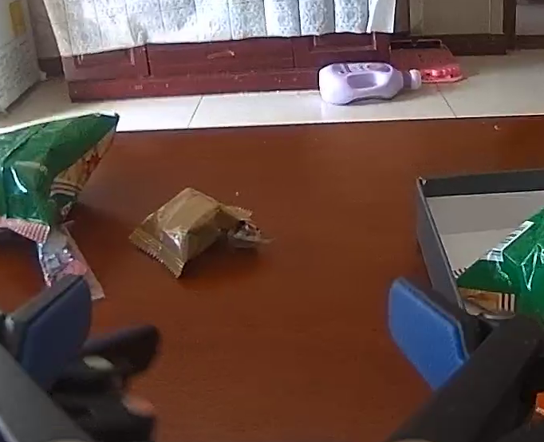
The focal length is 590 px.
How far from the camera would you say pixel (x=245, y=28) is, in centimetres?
193
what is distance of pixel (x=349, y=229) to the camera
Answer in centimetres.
41
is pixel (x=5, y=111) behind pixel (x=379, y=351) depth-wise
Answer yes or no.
yes
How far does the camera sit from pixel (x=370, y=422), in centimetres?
27
